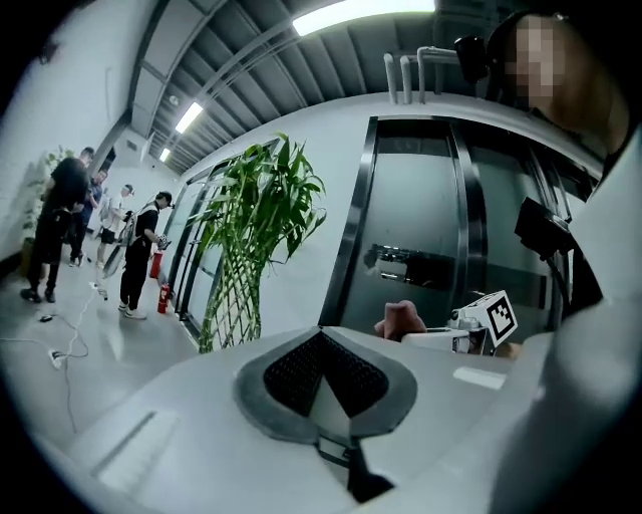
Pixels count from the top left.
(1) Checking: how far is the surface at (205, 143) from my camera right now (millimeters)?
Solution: Maybe 2639 millimeters.
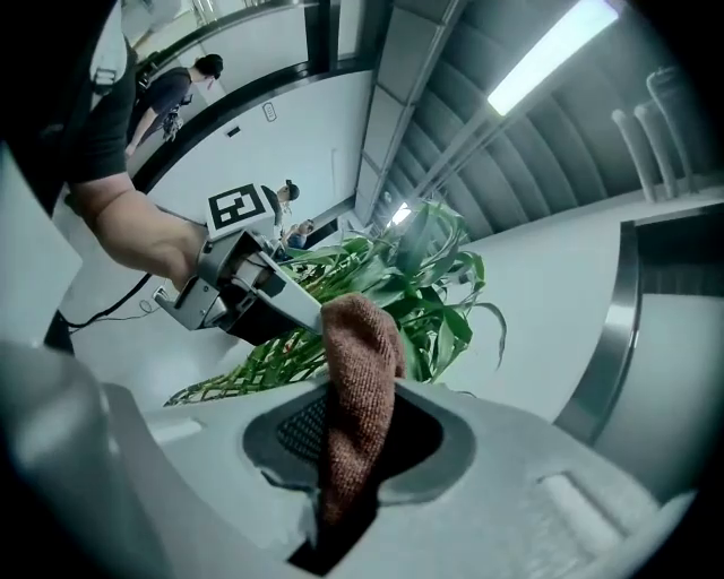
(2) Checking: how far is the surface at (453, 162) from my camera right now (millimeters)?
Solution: Maybe 1668 millimeters.
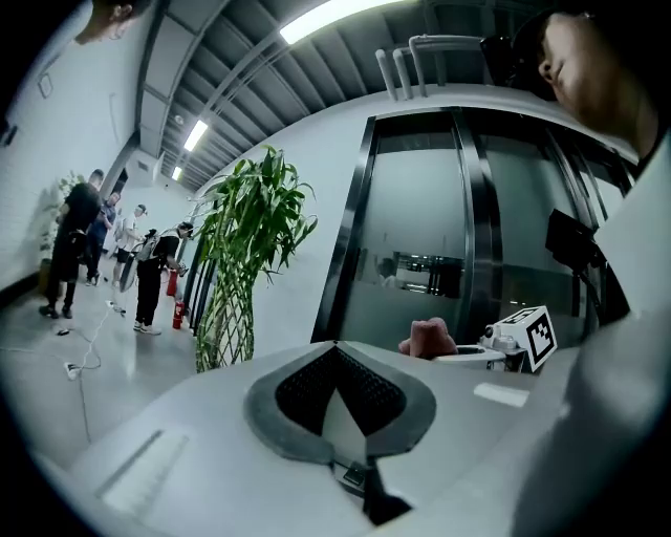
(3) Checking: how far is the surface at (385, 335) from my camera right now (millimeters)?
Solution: Maybe 755 millimeters.
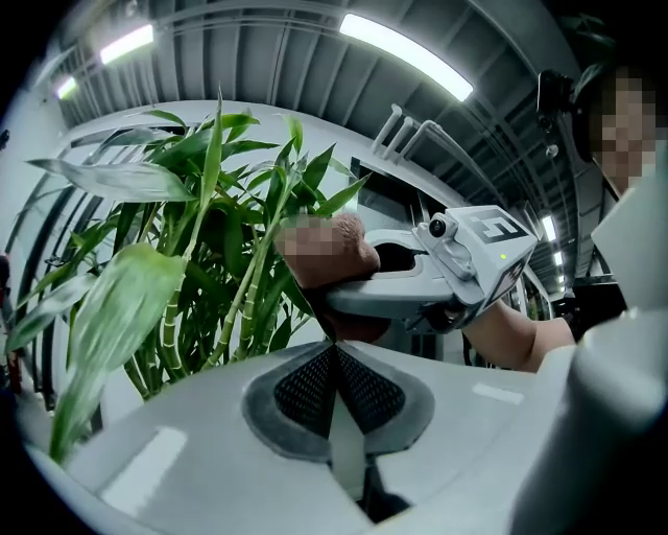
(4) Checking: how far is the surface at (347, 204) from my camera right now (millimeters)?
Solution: Maybe 937 millimeters.
